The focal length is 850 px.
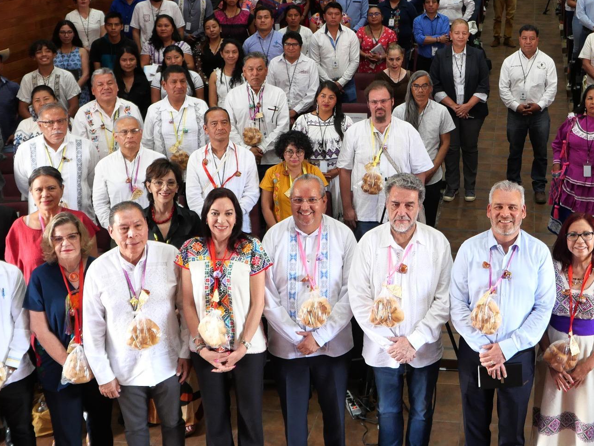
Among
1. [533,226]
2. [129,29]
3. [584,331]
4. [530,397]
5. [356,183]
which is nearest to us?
[584,331]

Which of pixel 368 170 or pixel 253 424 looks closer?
pixel 253 424

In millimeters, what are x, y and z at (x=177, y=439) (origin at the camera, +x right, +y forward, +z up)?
(-569, 4253, -1047)

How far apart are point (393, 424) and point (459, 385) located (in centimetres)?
125

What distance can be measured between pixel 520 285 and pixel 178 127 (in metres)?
3.15

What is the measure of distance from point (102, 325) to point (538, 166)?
4501 millimetres

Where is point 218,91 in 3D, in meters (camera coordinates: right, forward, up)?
(-0.64, 7.18, 1.09)

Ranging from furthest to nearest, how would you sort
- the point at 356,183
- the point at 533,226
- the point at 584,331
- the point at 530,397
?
the point at 533,226 > the point at 356,183 > the point at 530,397 > the point at 584,331

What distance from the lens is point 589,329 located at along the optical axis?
12.3 ft

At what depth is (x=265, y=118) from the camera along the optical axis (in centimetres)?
637

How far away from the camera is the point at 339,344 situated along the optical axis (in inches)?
163

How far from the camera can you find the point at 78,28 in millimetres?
8798

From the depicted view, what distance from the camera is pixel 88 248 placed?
4170mm

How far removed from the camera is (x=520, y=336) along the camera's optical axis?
12.3 ft

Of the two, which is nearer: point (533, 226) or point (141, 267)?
point (141, 267)

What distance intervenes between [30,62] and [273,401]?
5.33 meters

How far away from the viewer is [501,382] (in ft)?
12.3

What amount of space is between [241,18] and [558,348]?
582 cm

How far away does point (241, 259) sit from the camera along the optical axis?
13.1ft

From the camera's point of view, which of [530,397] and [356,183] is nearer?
[530,397]

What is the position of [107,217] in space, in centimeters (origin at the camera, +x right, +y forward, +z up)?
(-112, 530, 3)

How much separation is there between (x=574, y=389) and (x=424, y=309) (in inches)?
31.4

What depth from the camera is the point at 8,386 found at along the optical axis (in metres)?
4.20
